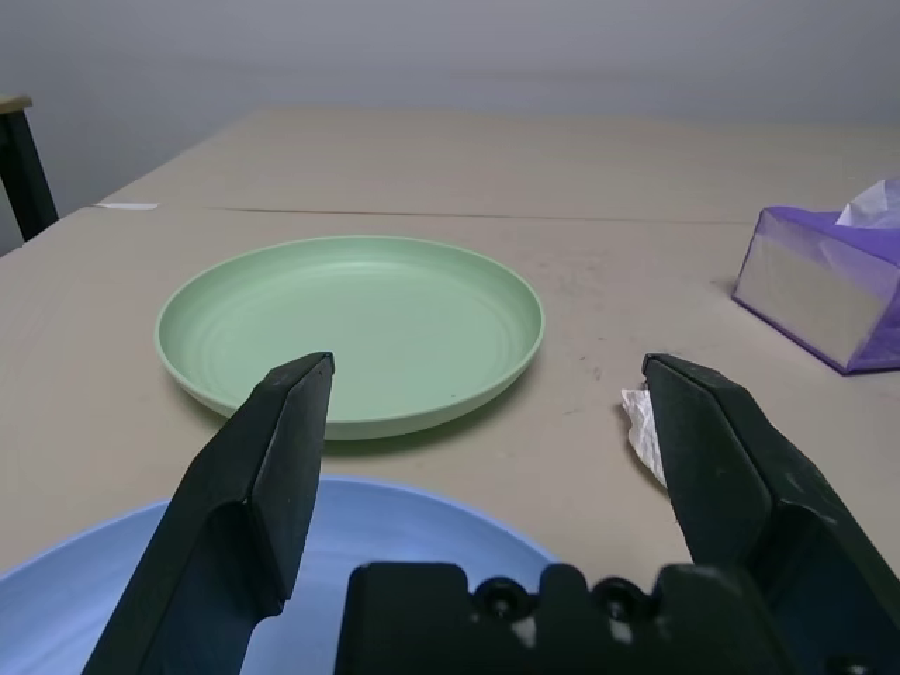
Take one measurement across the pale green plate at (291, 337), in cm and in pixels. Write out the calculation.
Physical size ≈ 18.3 cm
Endpoints: (156, 337), (540, 337)
Size in the image = 540 − 156 = 384 px
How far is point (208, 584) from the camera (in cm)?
7.1
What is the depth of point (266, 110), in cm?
106.5
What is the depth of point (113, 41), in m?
1.099
